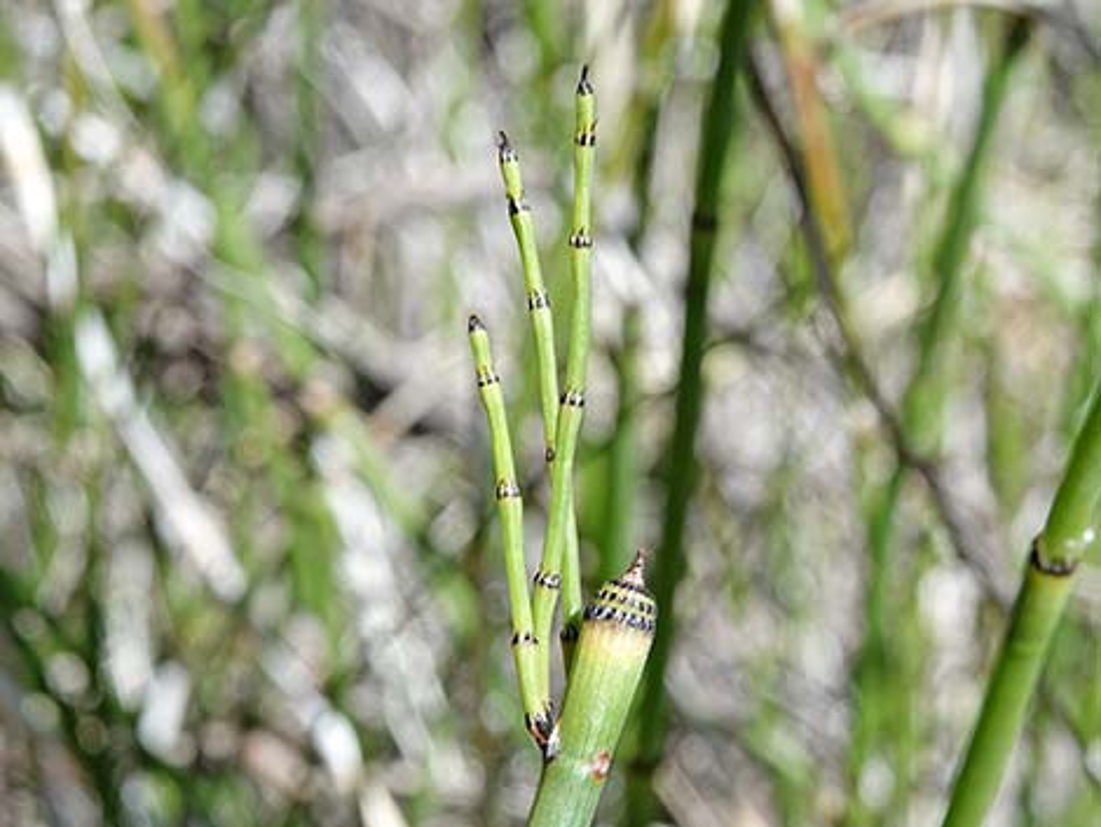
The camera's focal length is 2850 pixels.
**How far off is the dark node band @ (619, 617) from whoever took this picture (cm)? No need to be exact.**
~28 cm

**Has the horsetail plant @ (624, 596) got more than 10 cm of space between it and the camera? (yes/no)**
yes

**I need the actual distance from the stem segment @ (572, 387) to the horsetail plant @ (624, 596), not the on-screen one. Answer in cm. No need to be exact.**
~2 cm

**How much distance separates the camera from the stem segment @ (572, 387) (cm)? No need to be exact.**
~29 cm

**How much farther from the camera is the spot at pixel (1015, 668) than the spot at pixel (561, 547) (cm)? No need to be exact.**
~5 cm

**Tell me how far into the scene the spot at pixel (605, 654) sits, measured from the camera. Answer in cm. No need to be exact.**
~28 cm

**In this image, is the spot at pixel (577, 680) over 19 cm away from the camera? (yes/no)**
yes

